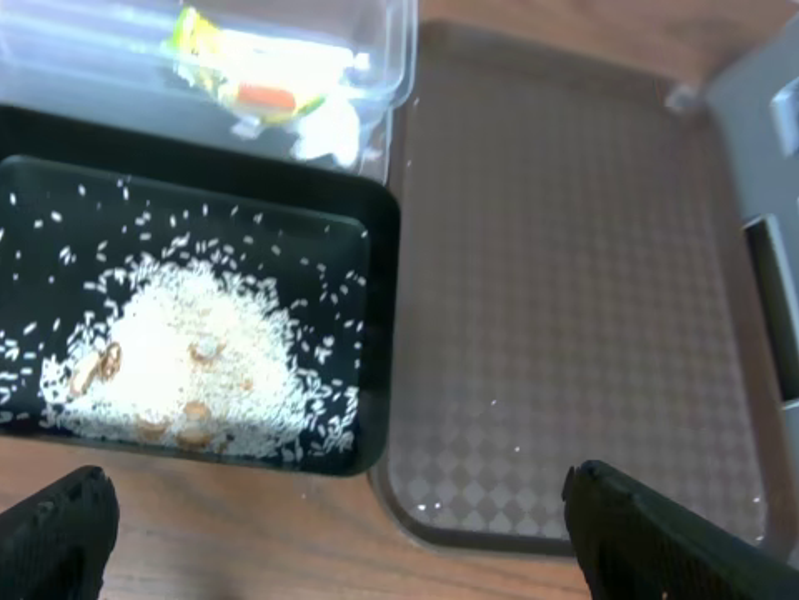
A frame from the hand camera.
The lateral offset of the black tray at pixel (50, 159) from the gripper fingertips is 0.186 meters left.
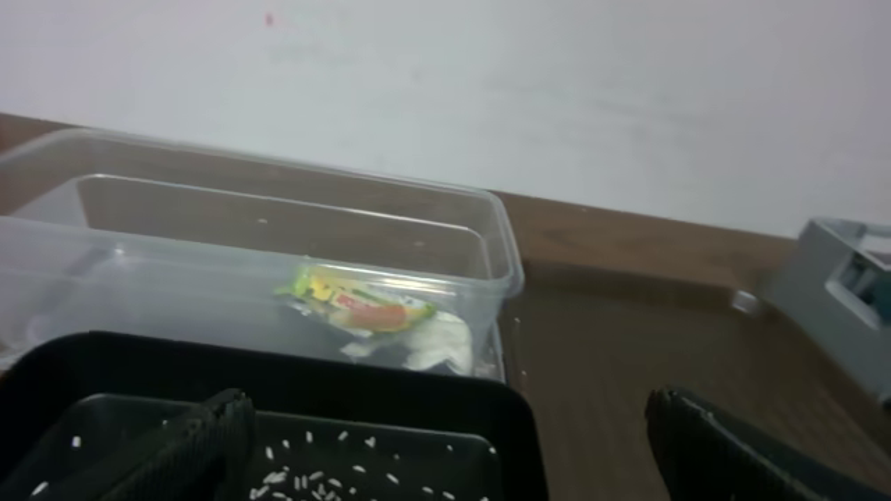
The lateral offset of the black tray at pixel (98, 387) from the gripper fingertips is 0.204 meters left.
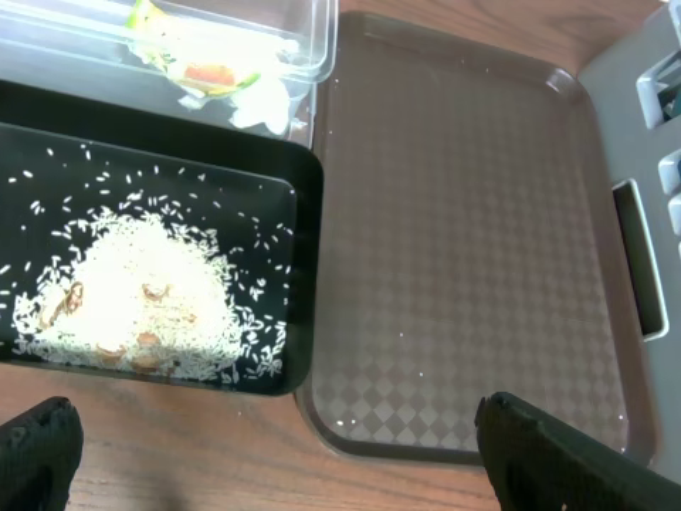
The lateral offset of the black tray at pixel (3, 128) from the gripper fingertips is 0.205 meters left.
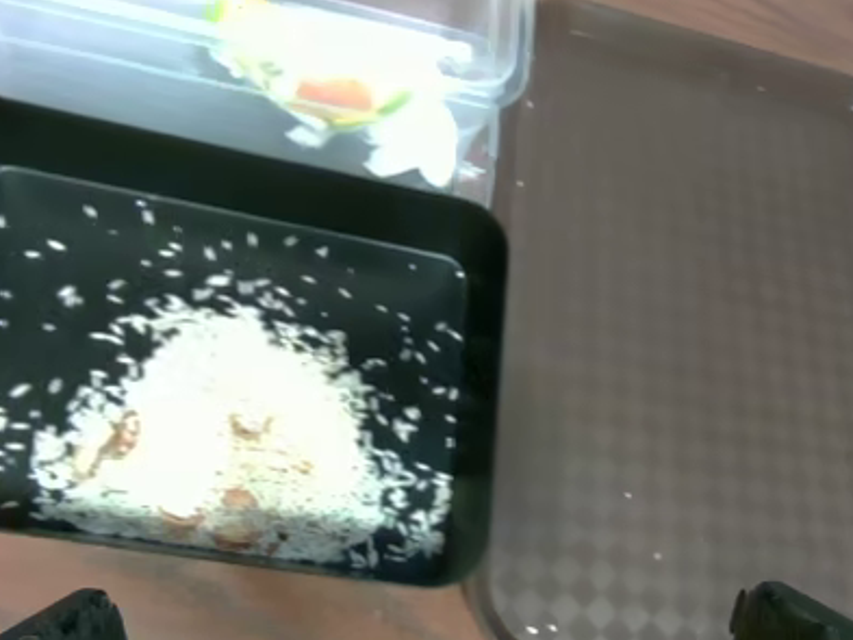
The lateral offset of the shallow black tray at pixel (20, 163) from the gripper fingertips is 0.198 meters left.
